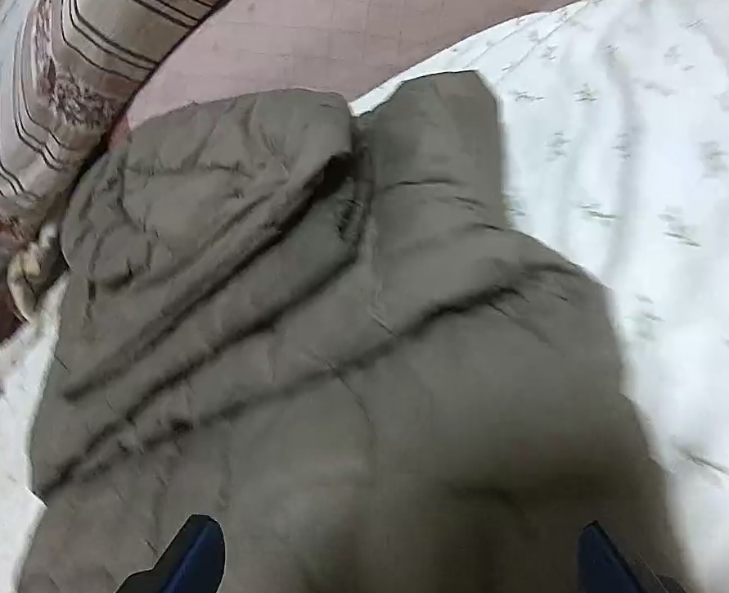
Question: Point <31, 501> is further than point <672, 432> by how much?
A. 30.8 centimeters
B. 18.1 centimeters
Answer: A

Question: In this picture, how far from the camera is point <154, 323>?
A. 27.6 centimeters
B. 5.9 centimeters
C. 12.7 centimeters
D. 2.7 centimeters
Answer: A

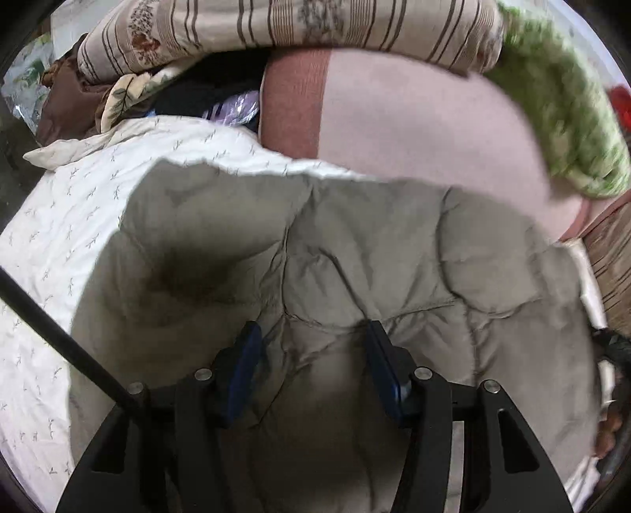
Question: Point <174, 97> is further than point <168, 289> by how much?
A. 9.4 centimeters
B. 18.0 centimeters
C. 34.5 centimeters
D. 66.1 centimeters
Answer: B

Question: In this picture, how far from the camera is point <328, 84>?
A. 52.0 centimeters
B. 102.9 centimeters
C. 26.3 centimeters
Answer: C

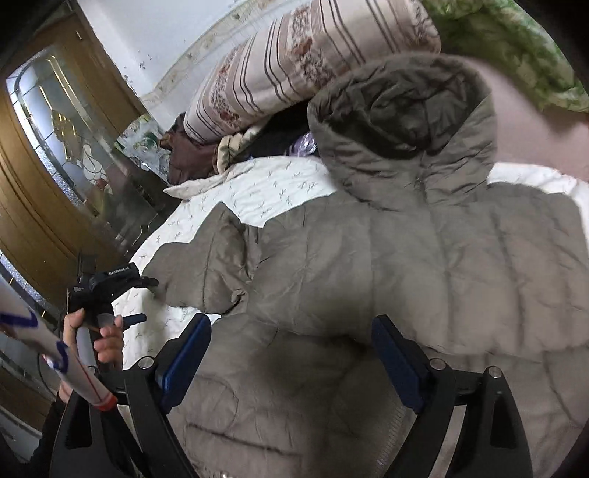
Question: Point <198, 118> is further than point <269, 373> by how much?
A. 35.6 centimeters
B. 14.0 centimeters
C. 22.3 centimeters
Answer: A

Question: In this picture, how far from the camera is point <277, 193>?
A. 48.2 centimeters
B. 71.2 centimeters
Answer: A

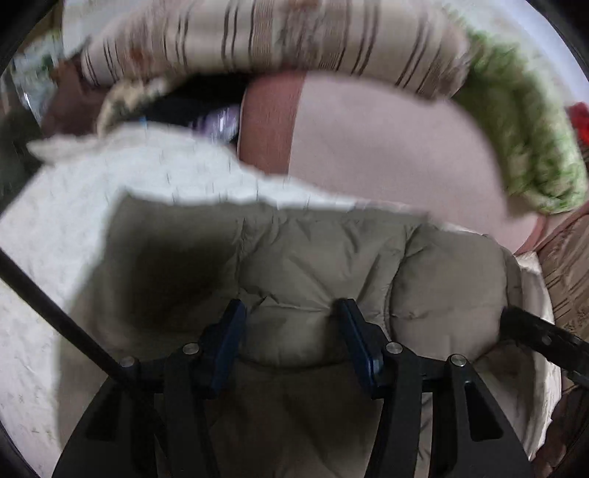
Question: In this picture, how far from the camera is point <317, 122>?
A. 63.8 centimeters
B. 29.7 centimeters
C. 13.9 centimeters
Answer: B

